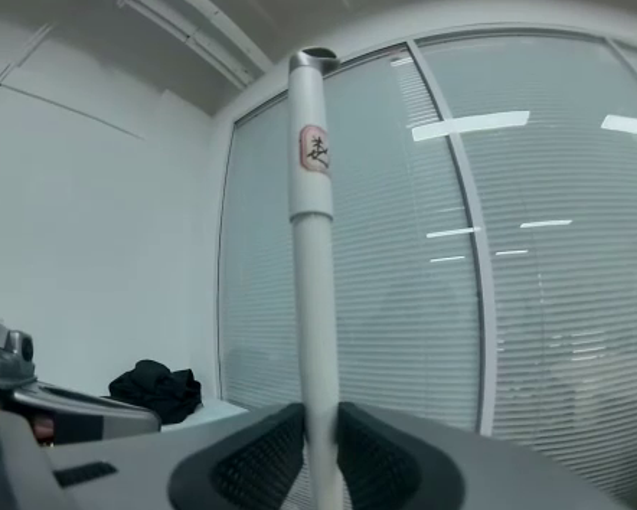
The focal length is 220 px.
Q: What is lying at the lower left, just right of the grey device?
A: a crumpled black cloth
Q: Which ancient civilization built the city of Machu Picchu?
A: Machu Picchu was built by the Inca.
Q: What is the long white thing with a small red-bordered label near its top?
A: It is a white tube or pole with a grey tip.
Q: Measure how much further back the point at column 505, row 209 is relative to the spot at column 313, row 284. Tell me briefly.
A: About 40.7 centimetres.
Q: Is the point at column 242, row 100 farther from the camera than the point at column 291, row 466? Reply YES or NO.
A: YES
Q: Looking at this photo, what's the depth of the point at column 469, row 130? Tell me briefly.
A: Depth: 60.4 centimetres.
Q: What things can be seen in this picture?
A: white pole, gripper fingers, black cloth, grey device, glass panels, blinds, wall
